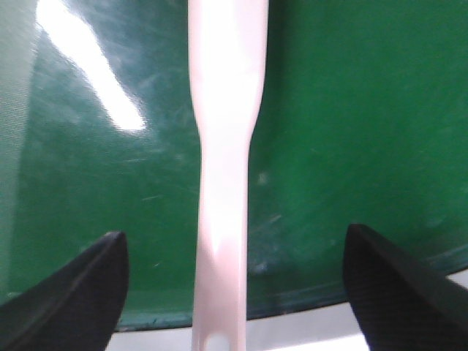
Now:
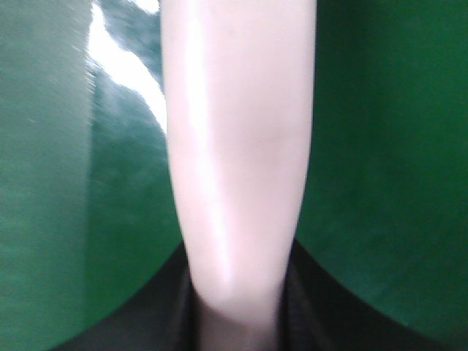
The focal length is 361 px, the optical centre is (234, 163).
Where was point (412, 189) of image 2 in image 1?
[341, 115]
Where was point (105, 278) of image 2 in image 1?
[34, 183]
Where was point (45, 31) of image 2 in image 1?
out of view
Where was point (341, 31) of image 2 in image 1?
out of view
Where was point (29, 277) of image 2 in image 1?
out of view
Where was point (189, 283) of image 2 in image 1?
on the gripper
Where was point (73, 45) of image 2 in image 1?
out of view
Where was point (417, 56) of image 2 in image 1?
out of view
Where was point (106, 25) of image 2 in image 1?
out of view
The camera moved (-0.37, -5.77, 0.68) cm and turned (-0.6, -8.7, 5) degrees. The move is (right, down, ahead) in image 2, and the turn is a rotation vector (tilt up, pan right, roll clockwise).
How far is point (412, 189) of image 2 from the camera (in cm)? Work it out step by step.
Same point in image 1: (341, 115)
Lens distortion: small
Corrected for the turn = (341, 115) rotated by (0.6, 8.7, -5) degrees = (399, 96)
Disparity in y = 96 - 189 = -93 px
Pixels from centre = 96 - 163 = -67 px
Depth = (focal length * move down - pixels from centre * move ahead) / disparity = (361 * (-5.77) - (-67) * 0.68) / (-93) = (-2082.97 - (-45.56)) / (-93) = -2037.41 / (-93) = 21.9 cm
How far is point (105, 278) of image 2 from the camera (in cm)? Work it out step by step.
Same point in image 1: (34, 183)
Lens distortion: small
Corrected for the turn = (34, 183) rotated by (0.6, 8.7, -5) degrees = (103, 192)
Disparity in y = 192 - 278 = -86 px
Pixels from centre = 192 - 163 = 29 px
Depth = (focal length * move down - pixels from centre * move ahead) / disparity = (361 * (-5.77) - 29 * 0.68) / (-86) = (-2082.97 - 19.72) / (-86) = -2102.69 / (-86) = 24.4 cm
